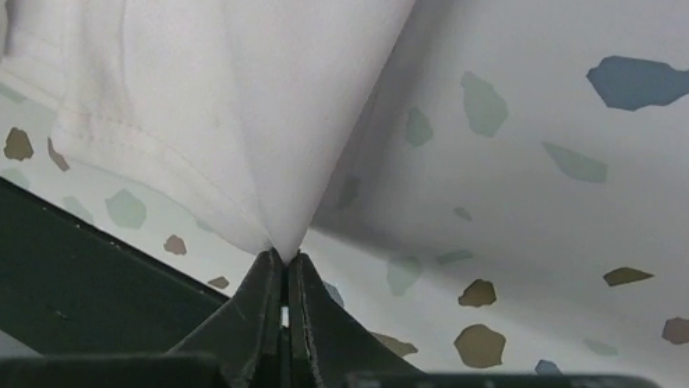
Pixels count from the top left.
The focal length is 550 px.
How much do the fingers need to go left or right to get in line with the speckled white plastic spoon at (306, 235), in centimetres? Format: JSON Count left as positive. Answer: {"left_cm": null}
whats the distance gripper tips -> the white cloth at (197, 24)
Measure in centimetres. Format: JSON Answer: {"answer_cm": 6.6}
